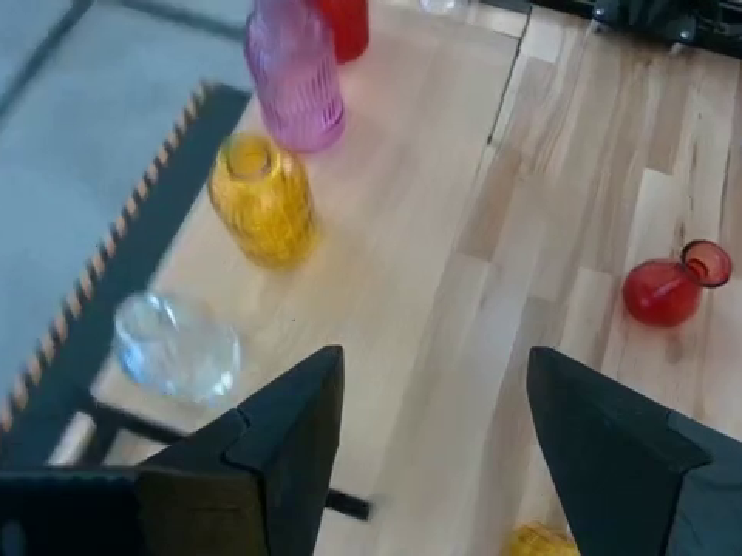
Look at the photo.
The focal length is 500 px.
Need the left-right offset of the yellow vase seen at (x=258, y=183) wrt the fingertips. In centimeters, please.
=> 9 centimeters to the left
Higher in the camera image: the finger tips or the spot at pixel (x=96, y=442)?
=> The finger tips
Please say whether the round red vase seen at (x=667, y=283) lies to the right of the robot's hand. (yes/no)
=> Yes
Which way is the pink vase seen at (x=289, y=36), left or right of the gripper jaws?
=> Left
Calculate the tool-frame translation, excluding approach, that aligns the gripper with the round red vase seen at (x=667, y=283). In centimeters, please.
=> 23 centimeters to the right and 10 centimeters down
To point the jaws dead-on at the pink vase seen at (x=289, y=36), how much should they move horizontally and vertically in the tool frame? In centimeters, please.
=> 8 centimeters to the left and 9 centimeters up
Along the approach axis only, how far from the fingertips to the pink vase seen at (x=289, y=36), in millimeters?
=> 257 millimeters
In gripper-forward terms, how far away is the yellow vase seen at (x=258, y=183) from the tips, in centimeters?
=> 19 centimeters
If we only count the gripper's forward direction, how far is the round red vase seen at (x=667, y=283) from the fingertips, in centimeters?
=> 33 centimeters
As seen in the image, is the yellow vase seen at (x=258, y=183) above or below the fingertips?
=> Above
